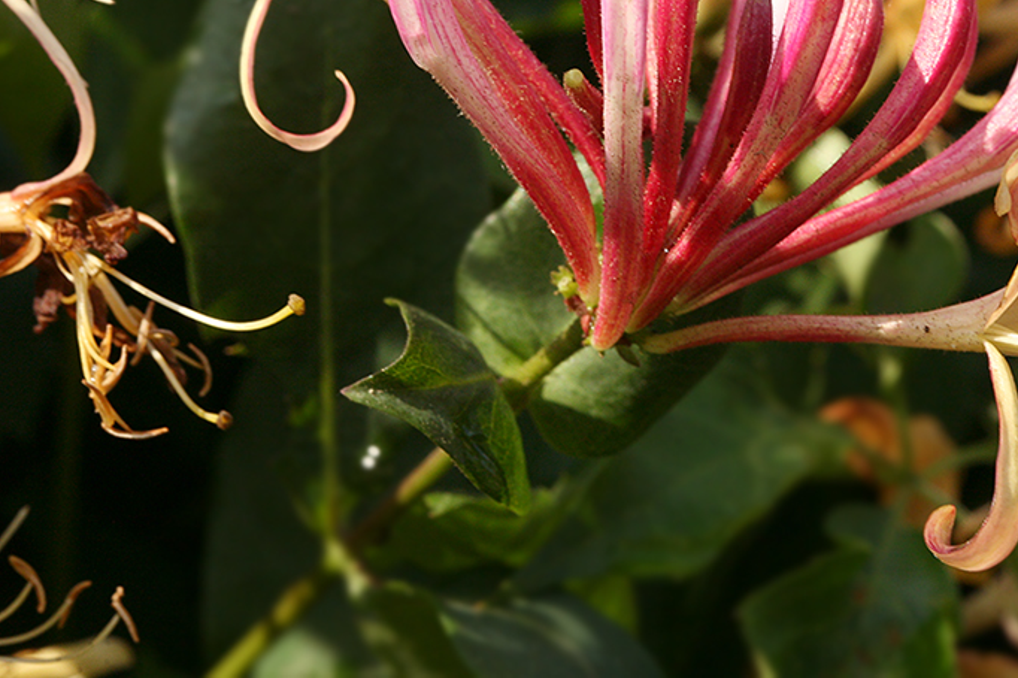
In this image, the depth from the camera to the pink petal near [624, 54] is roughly 151 millimeters.
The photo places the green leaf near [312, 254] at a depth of 194 millimeters.
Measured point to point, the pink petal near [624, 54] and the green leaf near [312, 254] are 53 millimeters apart.
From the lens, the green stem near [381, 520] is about 193 millimeters away.
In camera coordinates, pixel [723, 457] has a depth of 212 millimeters.
